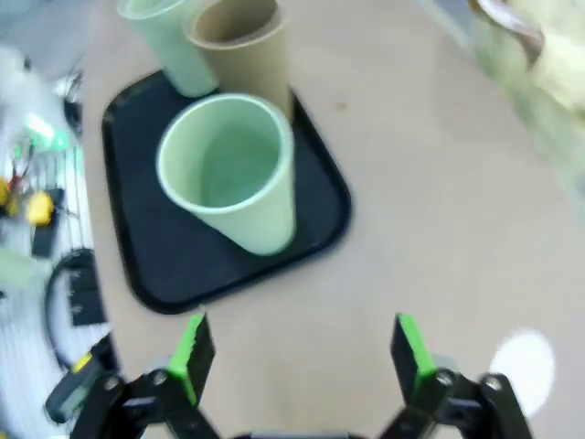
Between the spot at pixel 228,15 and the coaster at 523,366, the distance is 47.9 centimeters.
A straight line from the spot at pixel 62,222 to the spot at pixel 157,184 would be 34.0 centimeters long.
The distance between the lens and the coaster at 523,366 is 28.6 centimeters.
